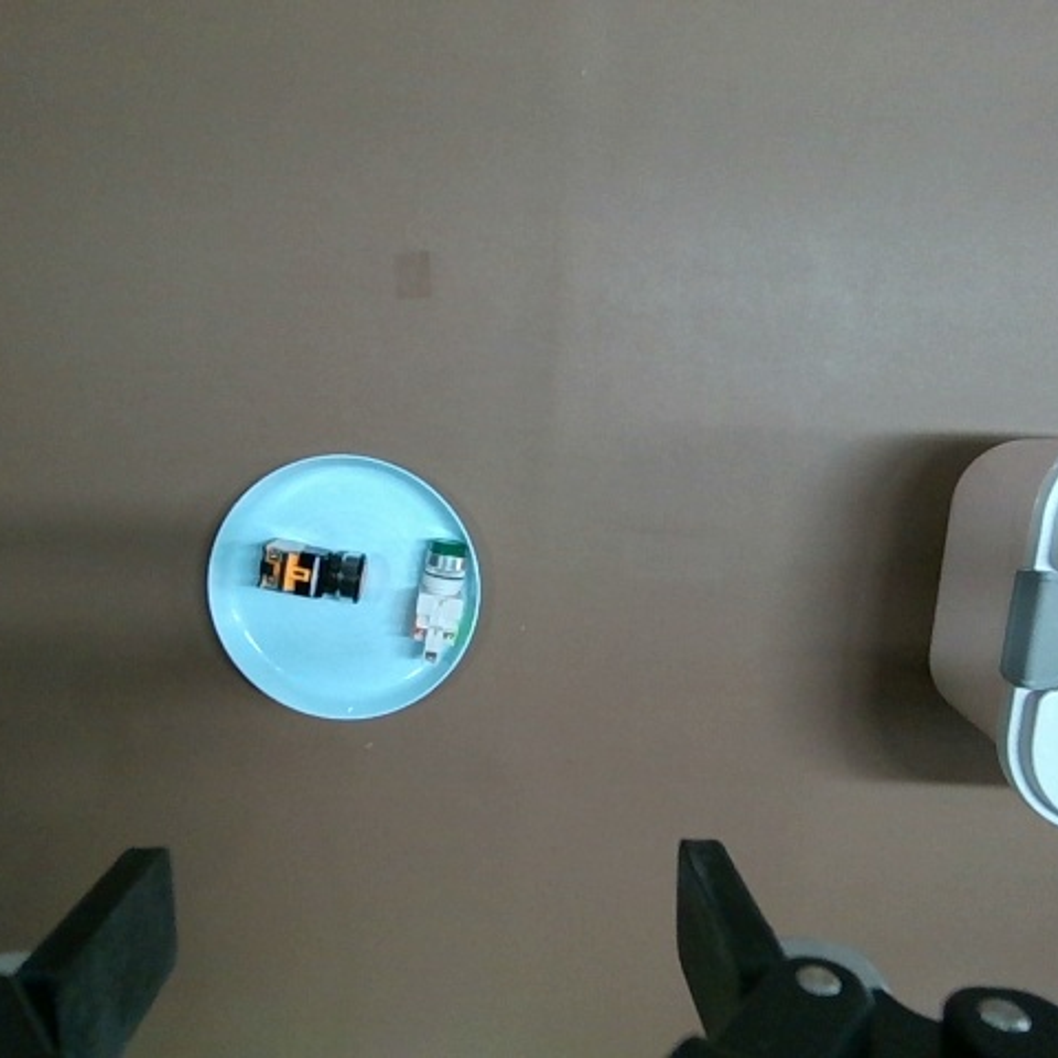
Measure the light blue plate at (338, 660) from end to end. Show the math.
Real size ≈ 18.6 cm
Opposite edges: (208, 586), (479, 586)
Size in the image = 479 - 208 = 271 px
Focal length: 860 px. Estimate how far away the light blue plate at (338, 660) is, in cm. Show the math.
Distance from the camera = focal length * real size / size in the image = 860 * 18.6 / 271 = 59.0 cm
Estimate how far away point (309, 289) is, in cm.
56.5
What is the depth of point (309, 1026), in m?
0.654
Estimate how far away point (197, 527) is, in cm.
59.0
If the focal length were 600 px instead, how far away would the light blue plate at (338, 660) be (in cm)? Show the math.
Distance from the camera = focal length * real size / size in the image = 600 * 18.6 / 271 = 41.2 cm
